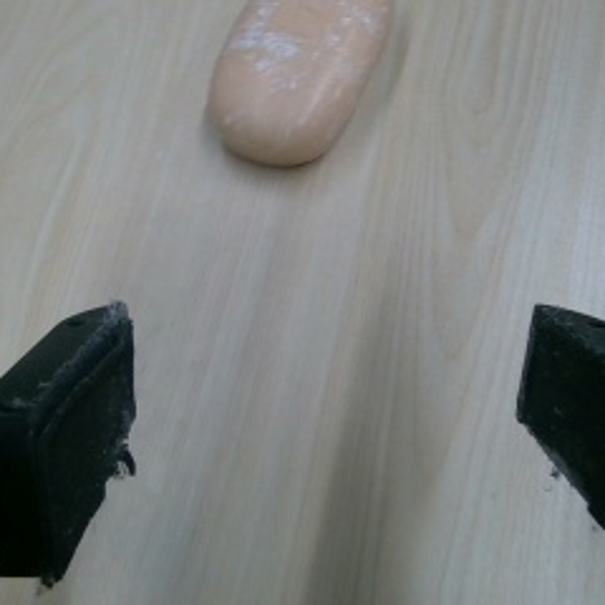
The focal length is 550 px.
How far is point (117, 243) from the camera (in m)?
0.21
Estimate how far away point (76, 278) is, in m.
0.21
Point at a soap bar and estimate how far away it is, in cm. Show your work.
Pixel: (303, 44)
Opposite edges: (227, 38), (357, 98)
Apparent size = sqrt((357 - 227)^2 + (98 - 38)^2) = 143 px
Real size: about 5.4 cm
Distance = focal length * real size / apparent size = 550 * 5.4 / 143 = 20.8 cm
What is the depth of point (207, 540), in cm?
17.4
